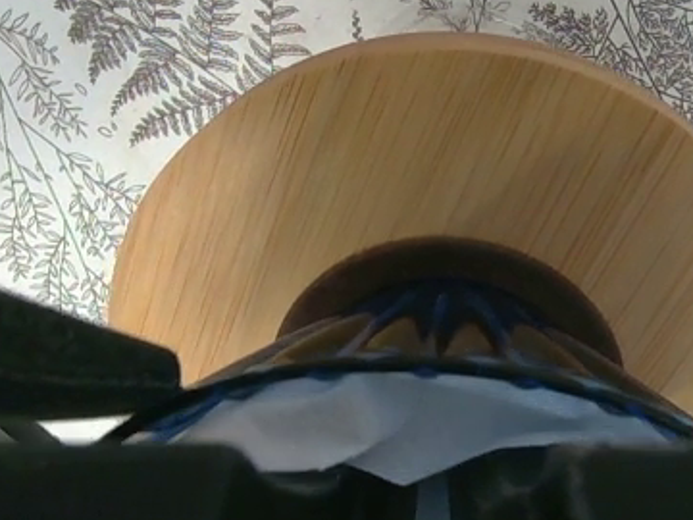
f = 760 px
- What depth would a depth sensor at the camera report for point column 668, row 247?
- About 11.2 centimeters
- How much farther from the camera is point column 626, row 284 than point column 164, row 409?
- About 3.4 centimeters
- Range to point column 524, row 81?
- About 10.4 centimeters
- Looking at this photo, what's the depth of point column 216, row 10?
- About 25.5 centimeters
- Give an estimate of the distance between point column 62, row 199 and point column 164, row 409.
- About 24.0 centimeters
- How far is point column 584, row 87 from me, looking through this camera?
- About 10.2 centimeters
